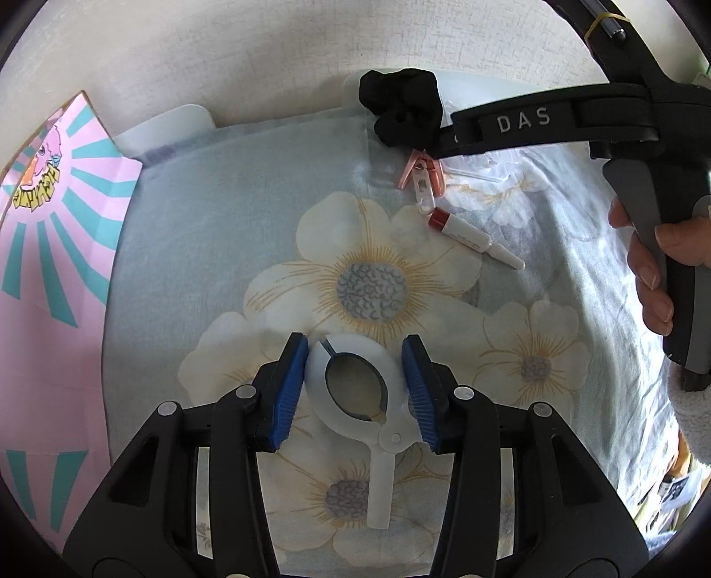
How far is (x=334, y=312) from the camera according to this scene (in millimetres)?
147

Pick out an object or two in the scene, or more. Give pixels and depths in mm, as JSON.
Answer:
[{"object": "white clip", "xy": [360, 391], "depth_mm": 131}, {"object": "flowered cloth", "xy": [213, 231], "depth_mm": 170}]

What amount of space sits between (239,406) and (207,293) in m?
0.102

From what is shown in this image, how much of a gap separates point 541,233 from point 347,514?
0.226 metres

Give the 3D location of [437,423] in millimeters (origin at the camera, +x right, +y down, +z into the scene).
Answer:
(25, 43, 72)

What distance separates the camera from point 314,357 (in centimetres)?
13.1

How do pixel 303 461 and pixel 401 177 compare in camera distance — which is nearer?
pixel 303 461

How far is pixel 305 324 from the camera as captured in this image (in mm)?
144

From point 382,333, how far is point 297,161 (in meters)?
0.138

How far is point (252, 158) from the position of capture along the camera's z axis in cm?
19.2

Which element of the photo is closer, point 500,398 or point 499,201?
point 500,398

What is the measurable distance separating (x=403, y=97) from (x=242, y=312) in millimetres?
171

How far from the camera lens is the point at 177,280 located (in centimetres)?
15.6

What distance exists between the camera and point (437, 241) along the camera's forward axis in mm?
163

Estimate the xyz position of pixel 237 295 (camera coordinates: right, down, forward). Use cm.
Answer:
(-7.0, 0.9, 15.2)

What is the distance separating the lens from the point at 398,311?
0.147 meters

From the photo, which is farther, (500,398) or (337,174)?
(337,174)

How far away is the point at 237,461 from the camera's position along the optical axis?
0.054m
